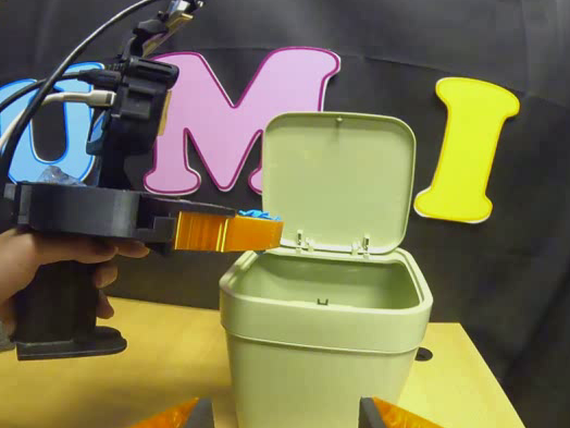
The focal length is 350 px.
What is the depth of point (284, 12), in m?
0.449
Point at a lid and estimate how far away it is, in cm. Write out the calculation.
Pixel: (337, 155)
Edges: (262, 177), (411, 187)
Apparent size = sqrt((411 - 262)^2 + (187 - 177)^2) = 149 px
True size ≈ 19.2 cm
Depth = focal length * true size / apparent size = 350 * 19.2 / 149 = 45.1 cm
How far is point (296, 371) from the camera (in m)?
0.305
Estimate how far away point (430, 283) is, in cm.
68.2
